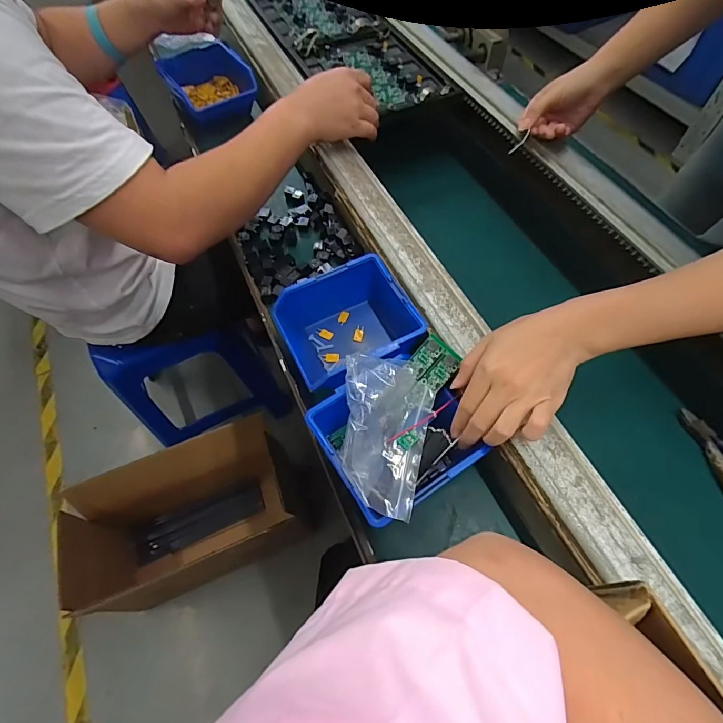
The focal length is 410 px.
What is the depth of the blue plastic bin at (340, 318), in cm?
45.6
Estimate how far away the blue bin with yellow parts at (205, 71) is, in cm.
65.2
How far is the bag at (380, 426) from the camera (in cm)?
35.6
